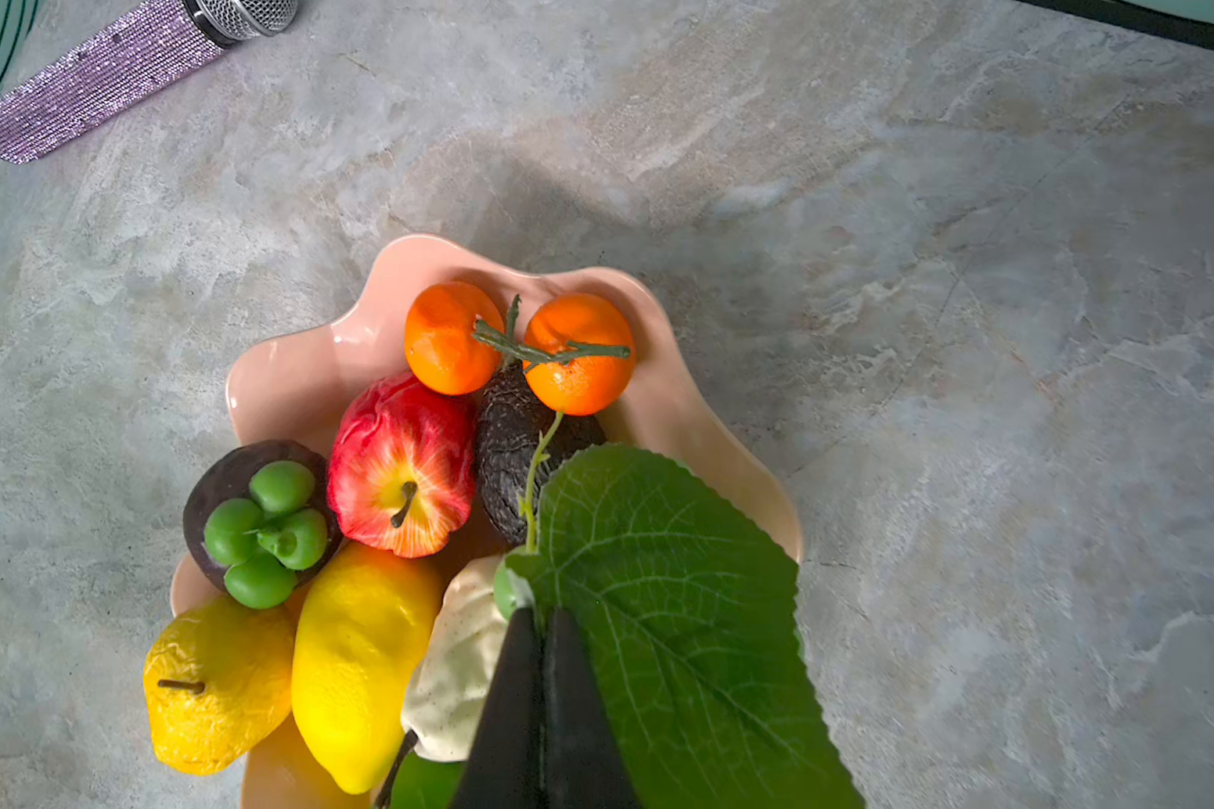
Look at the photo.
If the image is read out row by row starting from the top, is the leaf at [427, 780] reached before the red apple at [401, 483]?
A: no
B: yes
A: no
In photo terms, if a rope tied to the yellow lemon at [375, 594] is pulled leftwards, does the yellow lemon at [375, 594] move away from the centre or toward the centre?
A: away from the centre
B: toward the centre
A: away from the centre
